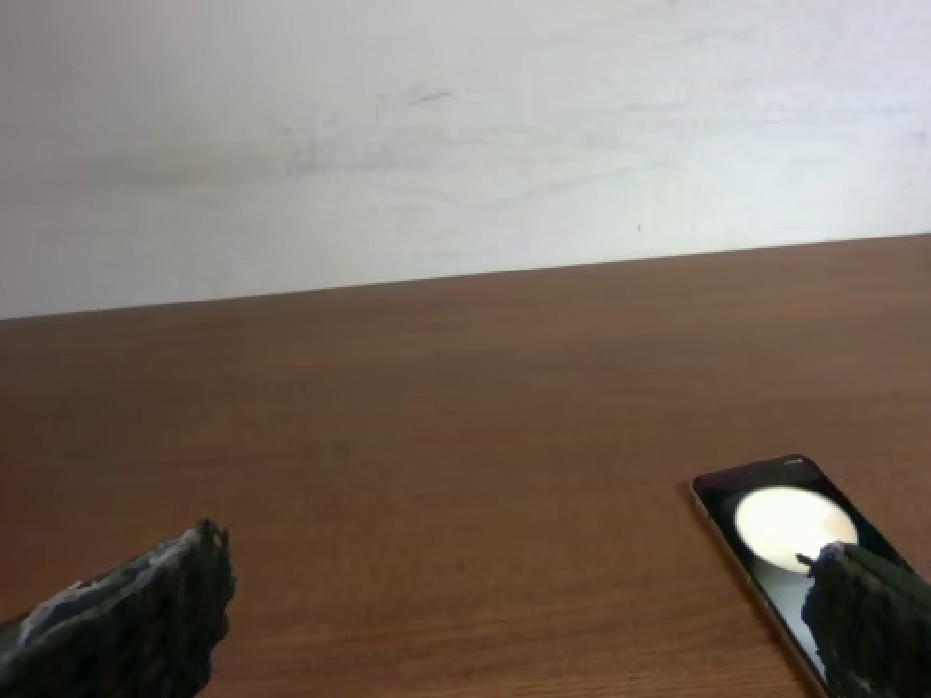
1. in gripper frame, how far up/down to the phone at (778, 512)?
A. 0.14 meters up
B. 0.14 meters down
B
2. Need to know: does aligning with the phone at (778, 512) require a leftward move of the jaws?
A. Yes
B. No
B
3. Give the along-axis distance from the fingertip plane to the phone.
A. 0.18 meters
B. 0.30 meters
A
